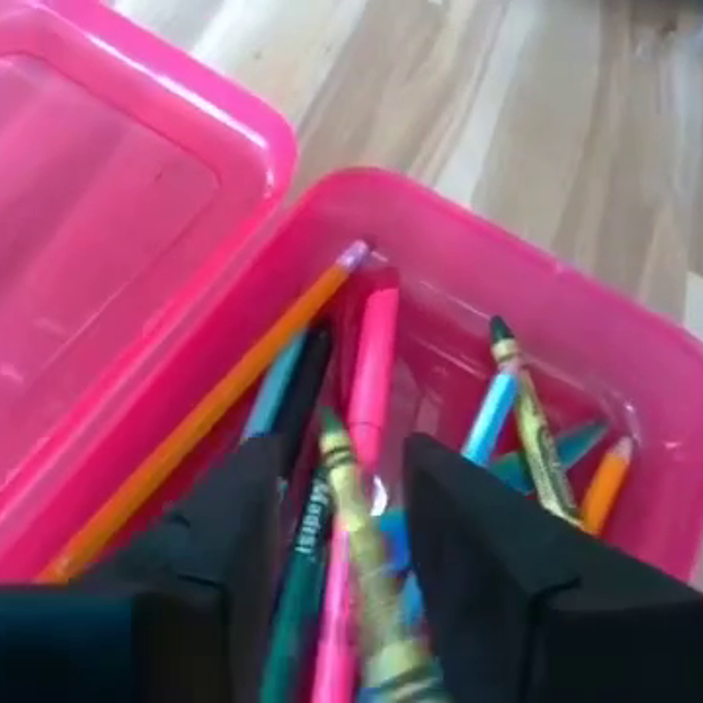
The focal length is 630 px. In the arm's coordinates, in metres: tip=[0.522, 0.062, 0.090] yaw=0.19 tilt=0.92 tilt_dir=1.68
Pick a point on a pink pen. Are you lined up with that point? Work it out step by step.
Pink pen: pixel (366, 393)
Where the gripper would land if it went straight down: (306, 562)
Gap right in the image ~ 0.019 m
Gap up in the image ~ 0.051 m
Image right, in the arm's axes = (cos(yaw), sin(yaw)) = (cos(0.19), sin(0.19)) = (0.982, 0.189)
Image up, in the arm's axes = (-sin(yaw), cos(yaw)) = (-0.189, 0.982)
Move = gap right * image right + gap up * image up = 0.019 * (0.982, 0.189) + 0.051 * (-0.189, 0.982) = (0.009, 0.054) m
Target = tip + move = (0.522, 0.062) + (0.009, 0.054) = (0.531, 0.116) m
Distance to move = sqrt(0.009**2 + 0.054**2) = 0.055 m
Lined up (within 0.02 m)? 0.055 >= 0.02, so no
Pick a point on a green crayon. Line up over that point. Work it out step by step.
Green crayon: pixel (340, 491)
Where the gripper would land if it went straight down: (306, 562)
Gap right in the image ~ 0.009 m
Gap up in the image ~ 0.020 m
Image right, in the arm's axes = (cos(yaw), sin(yaw)) = (cos(0.19), sin(0.19)) = (0.982, 0.189)
Image up, in the arm's axes = (-sin(yaw), cos(yaw)) = (-0.189, 0.982)
Move = gap right * image right + gap up * image up = 0.009 * (0.982, 0.189) + 0.020 * (-0.189, 0.982) = (0.005, 0.021) m
Target = tip + move = (0.522, 0.062) + (0.005, 0.021) = (0.527, 0.083) m
Distance to move = sqrt(0.005**2 + 0.021**2) = 0.022 m
Already lined up (within 0.02 m)? 0.022 >= 0.02, so no
